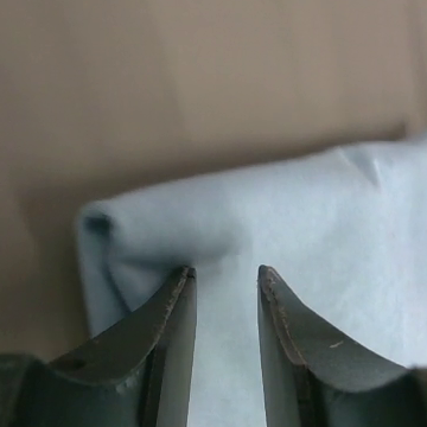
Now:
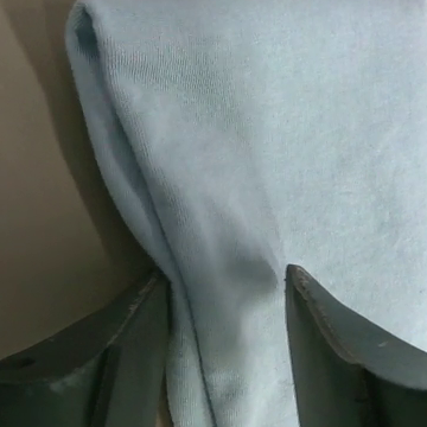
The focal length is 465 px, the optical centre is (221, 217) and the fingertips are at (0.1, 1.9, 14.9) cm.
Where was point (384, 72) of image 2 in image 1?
[343, 239]
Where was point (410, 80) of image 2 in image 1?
[366, 243]
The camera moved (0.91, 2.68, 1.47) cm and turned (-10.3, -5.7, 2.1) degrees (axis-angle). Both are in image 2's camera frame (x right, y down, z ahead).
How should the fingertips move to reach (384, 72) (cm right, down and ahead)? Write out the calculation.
Match in image 1: (343, 239)
Lens distortion: small
Corrected for the turn = (343, 239) rotated by (10.3, 5.7, -2.1) degrees = (395, 149)
Parallax in y = 149 - 72 = 77 px
Pixels from centre = 149 - 217 = -68 px
Depth = (focal length * move down - pixels from centre * move ahead) / parallax = (465 * 2.68 - (-68) * 1.47) / 77 = (1246.2 - (-99.96)) / 77 = 1346.16 / 77 = 17.5 cm
Right of the camera = (x - centre x) * depth / focal length = (384 - 221) * 17.5 / 465 = 6.1 cm
Down from the camera = (y - centre y) * depth / focal length = (72 - 217) * 17.5 / 465 = -5.5 cm
Offset = (right, down, depth) - fingertips = (6.1, -5.5, 17.5) - (0.1, 1.9, 14.9) = (6.0, -7.4, 2.6) cm
Is that point where the fingertips would close? no
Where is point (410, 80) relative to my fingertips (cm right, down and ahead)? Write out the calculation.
Match in image 1: (366, 243)
Lens distortion: small
Corrected for the turn = (366, 243) rotated by (10.3, 5.7, -2.1) degrees = (419, 152)
Parallax in y = 152 - 80 = 72 px
Pixels from centre = 152 - 217 = -65 px
Depth = (focal length * move down - pixels from centre * move ahead) / parallax = (465 * 2.68 - (-65) * 1.47) / 72 = (1246.2 - (-95.55)) / 72 = 1341.75 / 72 = 18.6 cm
Right of the camera = (x - centre x) * depth / focal length = (410 - 221) * 18.6 / 465 = 7.6 cm
Down from the camera = (y - centre y) * depth / focal length = (80 - 217) * 18.6 / 465 = -5.5 cm
Offset = (right, down, depth) - fingertips = (7.6, -5.5, 18.6) - (0.1, 1.9, 14.9) = (7.5, -7.4, 3.7) cm
Is that point where the fingertips would close? no
